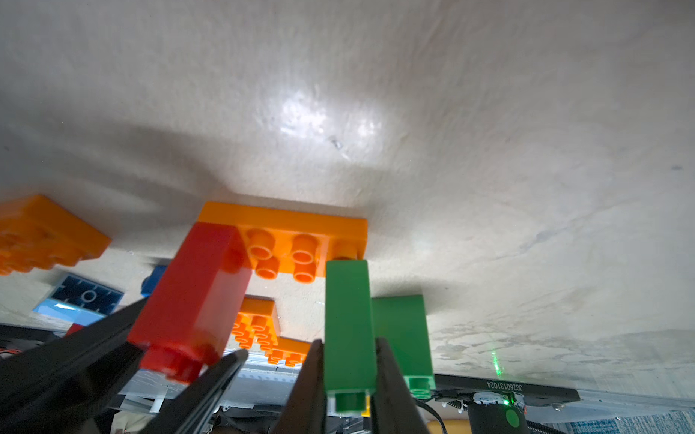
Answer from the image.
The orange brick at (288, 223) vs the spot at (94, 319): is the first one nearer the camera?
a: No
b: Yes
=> b
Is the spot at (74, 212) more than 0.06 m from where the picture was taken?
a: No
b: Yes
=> b
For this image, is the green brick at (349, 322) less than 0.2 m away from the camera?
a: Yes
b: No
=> a
